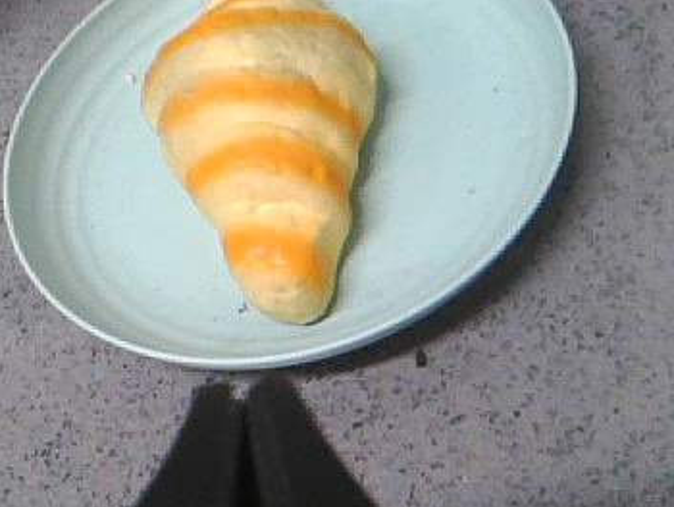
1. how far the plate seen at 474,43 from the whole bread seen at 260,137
Approx. 9.8 centimetres.
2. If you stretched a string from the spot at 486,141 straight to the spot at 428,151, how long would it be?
Approx. 1.9 centimetres.
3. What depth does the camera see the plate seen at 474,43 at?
Approx. 34.4 centimetres.
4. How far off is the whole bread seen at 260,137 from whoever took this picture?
Approx. 29.4 centimetres.
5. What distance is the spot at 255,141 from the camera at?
Approx. 29.4 centimetres.
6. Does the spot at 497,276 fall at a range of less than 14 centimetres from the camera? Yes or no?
No.
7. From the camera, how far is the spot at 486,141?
Approx. 32.1 centimetres.
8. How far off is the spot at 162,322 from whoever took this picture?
Approx. 30.6 centimetres.
